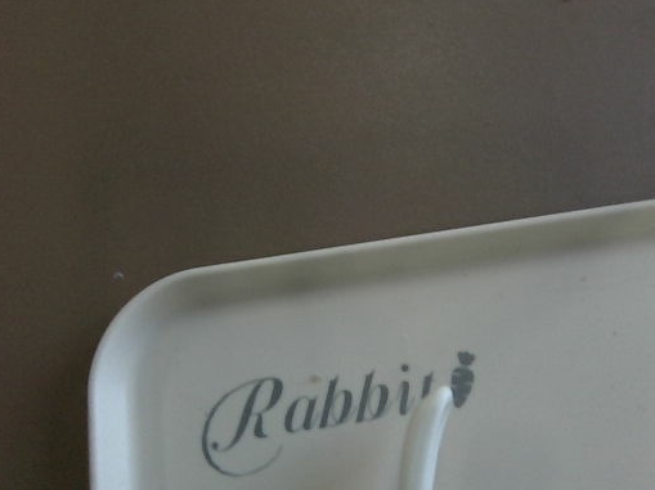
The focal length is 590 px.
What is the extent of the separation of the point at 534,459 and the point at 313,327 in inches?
3.11

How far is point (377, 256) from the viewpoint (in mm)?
193

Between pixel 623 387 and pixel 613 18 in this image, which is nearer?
pixel 623 387

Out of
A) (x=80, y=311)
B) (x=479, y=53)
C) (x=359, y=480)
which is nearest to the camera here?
(x=359, y=480)

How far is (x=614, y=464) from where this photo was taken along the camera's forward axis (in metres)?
0.176

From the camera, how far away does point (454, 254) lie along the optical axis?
19.4 centimetres

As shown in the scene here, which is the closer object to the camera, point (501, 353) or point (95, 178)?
point (501, 353)

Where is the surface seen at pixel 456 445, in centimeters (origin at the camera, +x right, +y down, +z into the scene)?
(3.9, 6.1, 17.9)

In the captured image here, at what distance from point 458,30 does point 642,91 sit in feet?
0.238

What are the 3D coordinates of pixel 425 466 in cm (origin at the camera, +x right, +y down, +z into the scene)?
(2.9, 6.6, 17.7)

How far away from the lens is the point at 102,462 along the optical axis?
175 millimetres

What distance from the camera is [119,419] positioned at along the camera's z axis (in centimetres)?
18.3

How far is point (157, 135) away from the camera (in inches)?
8.69

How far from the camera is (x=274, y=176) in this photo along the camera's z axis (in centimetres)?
21.3

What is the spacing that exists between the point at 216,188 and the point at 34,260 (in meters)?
0.066

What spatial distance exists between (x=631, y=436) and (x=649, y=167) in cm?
9.4

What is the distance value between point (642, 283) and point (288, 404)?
0.122 metres

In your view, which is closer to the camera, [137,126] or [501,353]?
[501,353]

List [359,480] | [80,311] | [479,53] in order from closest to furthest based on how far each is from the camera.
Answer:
[359,480]
[80,311]
[479,53]

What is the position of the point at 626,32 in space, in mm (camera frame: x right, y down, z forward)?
(115, -82, 224)

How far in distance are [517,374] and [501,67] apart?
11.5 cm

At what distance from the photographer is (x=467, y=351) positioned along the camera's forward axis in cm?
18.8

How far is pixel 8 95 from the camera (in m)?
0.229
